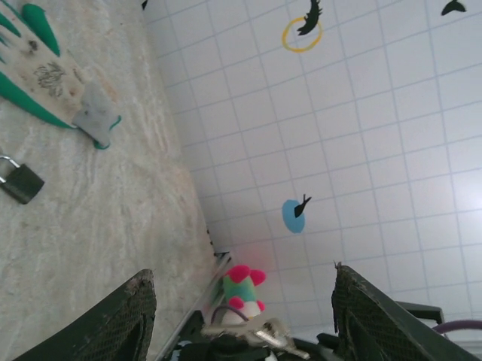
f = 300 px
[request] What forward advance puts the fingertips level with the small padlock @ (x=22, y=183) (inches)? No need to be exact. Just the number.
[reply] 7
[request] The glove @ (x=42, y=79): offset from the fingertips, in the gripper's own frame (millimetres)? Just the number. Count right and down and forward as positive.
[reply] -224, -25, 273
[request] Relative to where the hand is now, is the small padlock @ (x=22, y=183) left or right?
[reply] left
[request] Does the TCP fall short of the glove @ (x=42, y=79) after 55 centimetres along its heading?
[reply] no
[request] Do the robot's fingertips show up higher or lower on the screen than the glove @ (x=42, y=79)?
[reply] lower
